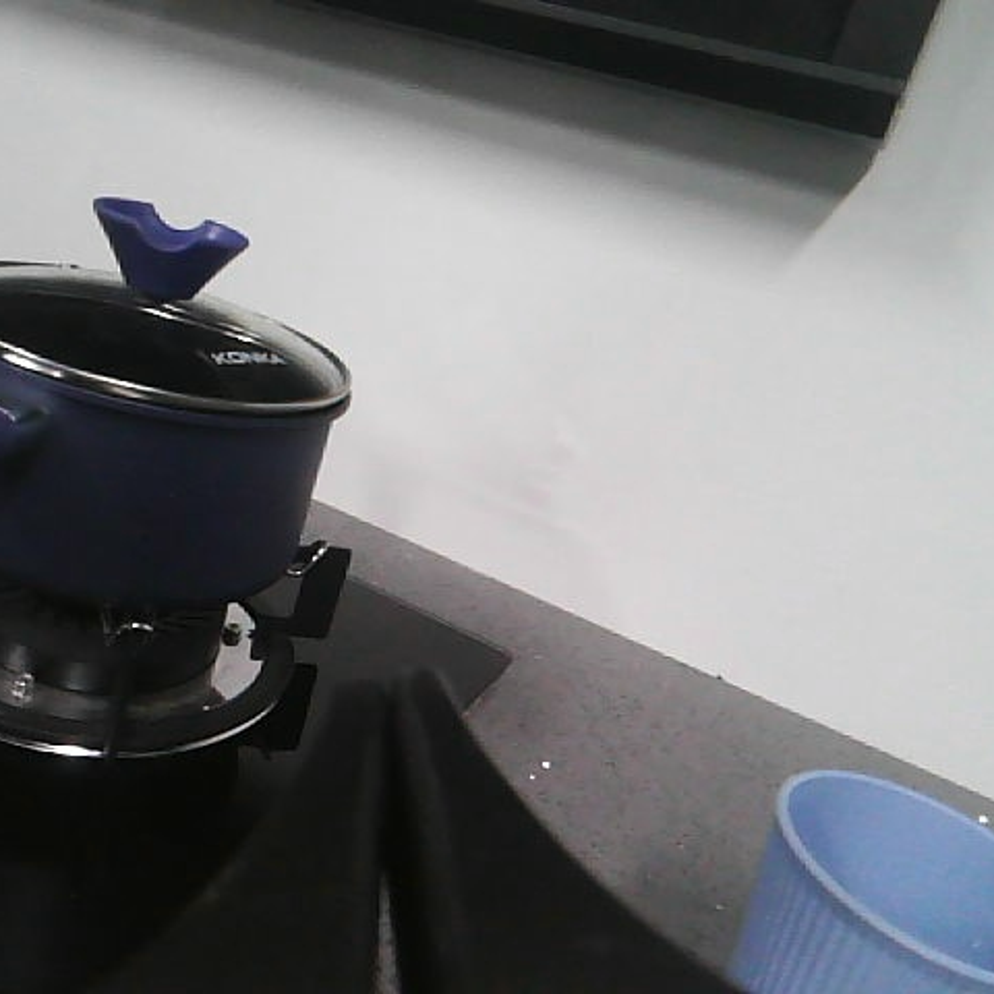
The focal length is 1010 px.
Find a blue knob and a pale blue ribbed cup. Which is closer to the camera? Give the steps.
Blue knob: at (166, 241), depth: about 39.2 cm
Pale blue ribbed cup: at (895, 881), depth: about 31.6 cm
Comparison: 31.6 < 39.2
Closer: pale blue ribbed cup
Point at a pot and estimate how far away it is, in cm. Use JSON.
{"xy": [135, 485], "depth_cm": 35.6}
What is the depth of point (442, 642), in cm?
55.3
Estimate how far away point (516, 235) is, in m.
0.612
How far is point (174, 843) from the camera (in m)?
0.360
